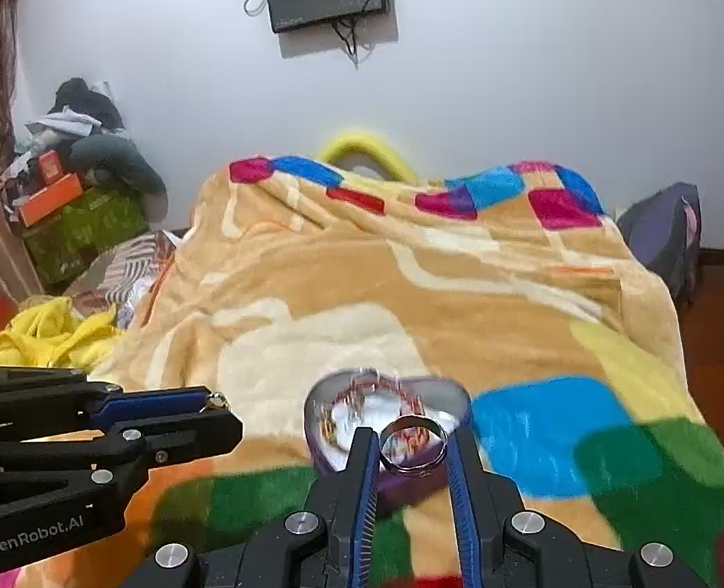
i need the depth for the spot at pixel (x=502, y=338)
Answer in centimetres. 31.9 cm.
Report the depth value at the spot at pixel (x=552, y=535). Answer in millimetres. 65 mm.
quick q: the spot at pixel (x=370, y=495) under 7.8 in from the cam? Yes.
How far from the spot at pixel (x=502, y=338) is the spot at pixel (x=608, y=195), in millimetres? 1331 mm.
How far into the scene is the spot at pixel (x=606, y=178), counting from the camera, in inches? 51.0 in.
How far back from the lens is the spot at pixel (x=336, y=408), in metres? 0.255 m.
